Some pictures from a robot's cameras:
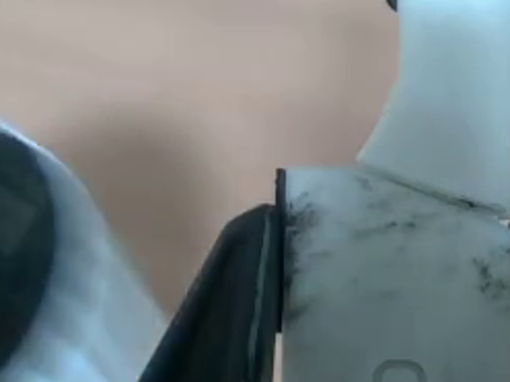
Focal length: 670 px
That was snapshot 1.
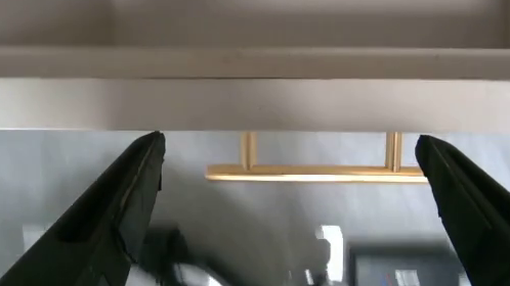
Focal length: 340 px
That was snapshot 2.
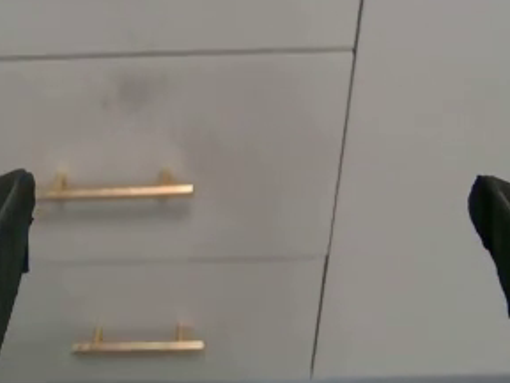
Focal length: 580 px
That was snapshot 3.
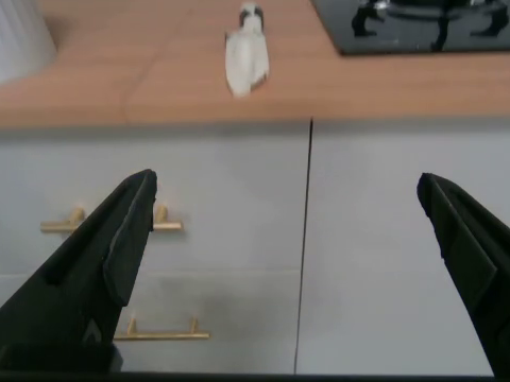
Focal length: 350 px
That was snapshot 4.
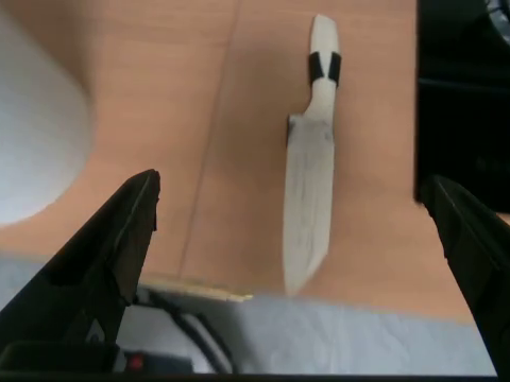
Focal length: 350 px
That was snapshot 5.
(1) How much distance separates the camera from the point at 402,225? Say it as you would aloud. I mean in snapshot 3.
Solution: Twenty-four inches
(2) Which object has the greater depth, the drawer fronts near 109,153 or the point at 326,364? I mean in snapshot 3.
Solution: The point at 326,364
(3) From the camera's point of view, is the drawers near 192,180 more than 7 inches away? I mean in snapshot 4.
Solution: Yes
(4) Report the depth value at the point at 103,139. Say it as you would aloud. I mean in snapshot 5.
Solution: Fifteen inches
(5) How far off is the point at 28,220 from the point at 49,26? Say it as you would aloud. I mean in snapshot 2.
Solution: Twenty-four inches
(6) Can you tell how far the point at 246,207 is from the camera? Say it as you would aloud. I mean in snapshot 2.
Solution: Twenty-five inches
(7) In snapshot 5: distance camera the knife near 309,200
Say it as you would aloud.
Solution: Thirteen inches
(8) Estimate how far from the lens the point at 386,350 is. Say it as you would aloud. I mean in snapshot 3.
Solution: Twenty-nine inches
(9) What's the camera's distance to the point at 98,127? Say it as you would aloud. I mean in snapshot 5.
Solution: Fifteen inches
